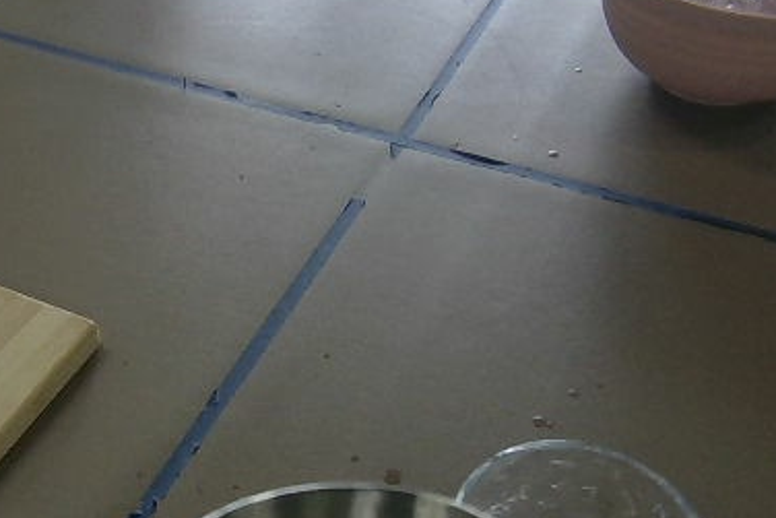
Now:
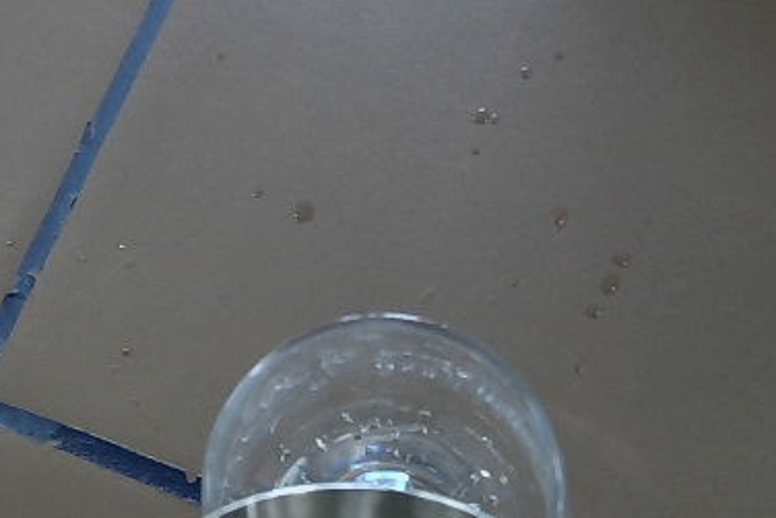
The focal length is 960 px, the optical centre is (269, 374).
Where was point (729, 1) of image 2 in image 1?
[730, 362]
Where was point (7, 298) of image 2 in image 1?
[130, 517]
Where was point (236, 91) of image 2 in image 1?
[338, 382]
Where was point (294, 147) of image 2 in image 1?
[385, 428]
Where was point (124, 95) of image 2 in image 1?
[246, 375]
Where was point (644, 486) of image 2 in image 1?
out of view
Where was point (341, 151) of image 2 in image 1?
[424, 435]
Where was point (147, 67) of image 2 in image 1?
[266, 356]
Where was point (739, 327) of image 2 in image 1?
out of view
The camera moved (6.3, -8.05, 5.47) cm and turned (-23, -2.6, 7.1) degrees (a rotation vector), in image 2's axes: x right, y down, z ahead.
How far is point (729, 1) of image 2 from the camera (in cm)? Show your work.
Same point in image 1: (730, 362)
Lens distortion: small
Corrected for the turn = (730, 362) rotated by (23, 2.6, -7.1) degrees = (807, -124)
Parallax in y = -124 − 1 = -125 px
Pixels from centre = -124 − 374 = -498 px
Depth = (focal length × move down − pixels from centre × move ahead) ÷ parallax = (960 × (-8.05) − (-498) × 5.47) ÷ (-125) = (-7728 − (-2724.06)) ÷ (-125) = -5003.94 ÷ (-125) = 40.0 cm
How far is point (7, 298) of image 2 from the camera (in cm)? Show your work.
Same point in image 1: (130, 517)
Lens distortion: small
Corrected for the turn = (130, 517) rotated by (23, 2.6, -7.1) degrees = (167, 140)
Parallax in x = 167 − 7 = 160 px
Pixels from centre = 167 − 269 = -102 px
Depth = (focal length × move right − pixels from centre × move ahead) ÷ parallax = (960 × 6.3 − (-102) × 5.47) ÷ 160 = (6048 − (-557.94)) ÷ 160 = 6605.94 ÷ 160 = 41.3 cm
